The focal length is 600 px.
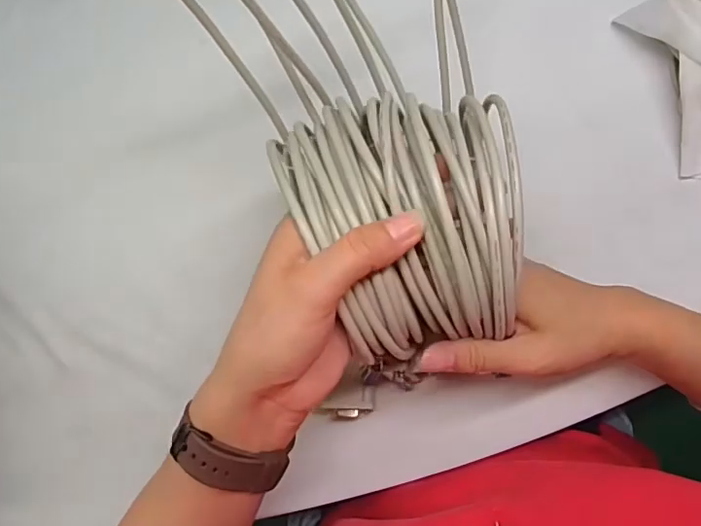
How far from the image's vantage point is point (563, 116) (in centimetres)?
39.6

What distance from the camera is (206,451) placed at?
0.275m

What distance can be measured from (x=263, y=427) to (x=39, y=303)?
0.264 m

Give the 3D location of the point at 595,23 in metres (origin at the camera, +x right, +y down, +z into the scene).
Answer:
(0.192, -0.177, 0.407)

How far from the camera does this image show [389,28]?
454 mm

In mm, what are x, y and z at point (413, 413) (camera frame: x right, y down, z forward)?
(41, 98, 380)

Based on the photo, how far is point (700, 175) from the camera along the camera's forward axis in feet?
1.241

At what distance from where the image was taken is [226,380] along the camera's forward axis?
26.4cm

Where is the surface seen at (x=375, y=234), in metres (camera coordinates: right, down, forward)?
(0.011, -0.012, 0.258)

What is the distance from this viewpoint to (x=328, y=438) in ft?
1.266

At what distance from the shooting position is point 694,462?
82.9cm

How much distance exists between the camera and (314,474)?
38.5cm

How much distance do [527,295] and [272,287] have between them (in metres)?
0.132

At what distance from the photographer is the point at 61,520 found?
39.7 cm
